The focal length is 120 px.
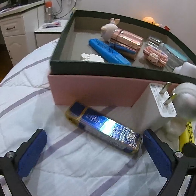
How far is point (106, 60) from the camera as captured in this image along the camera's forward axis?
0.585 ft

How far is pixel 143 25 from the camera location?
255mm

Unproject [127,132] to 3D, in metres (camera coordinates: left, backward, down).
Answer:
(-0.028, -0.106, 0.033)

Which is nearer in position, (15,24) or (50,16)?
(15,24)

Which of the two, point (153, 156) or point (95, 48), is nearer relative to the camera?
point (153, 156)

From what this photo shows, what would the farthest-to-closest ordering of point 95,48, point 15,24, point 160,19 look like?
point 160,19, point 15,24, point 95,48

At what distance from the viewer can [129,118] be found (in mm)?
130

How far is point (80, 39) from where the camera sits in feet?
0.724

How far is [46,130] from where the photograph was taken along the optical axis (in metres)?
0.104

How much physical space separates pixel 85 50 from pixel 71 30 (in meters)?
0.052

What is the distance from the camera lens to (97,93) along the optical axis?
114mm

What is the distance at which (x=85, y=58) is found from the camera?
0.451 ft

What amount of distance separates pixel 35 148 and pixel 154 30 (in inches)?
14.47

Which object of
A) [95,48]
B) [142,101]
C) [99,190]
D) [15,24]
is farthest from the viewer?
[15,24]

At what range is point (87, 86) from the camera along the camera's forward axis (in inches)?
4.17

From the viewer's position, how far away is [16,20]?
602mm

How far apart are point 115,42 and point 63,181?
0.207 meters

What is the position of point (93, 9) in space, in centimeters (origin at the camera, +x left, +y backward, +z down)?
(4.4, -97.8, -95.2)

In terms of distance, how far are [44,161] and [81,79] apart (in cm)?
8.3

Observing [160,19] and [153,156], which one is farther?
[160,19]

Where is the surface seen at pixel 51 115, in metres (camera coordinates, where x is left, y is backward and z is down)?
(0.049, -0.115, 0.018)

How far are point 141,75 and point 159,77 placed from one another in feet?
0.069

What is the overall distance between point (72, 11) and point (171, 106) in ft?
4.463
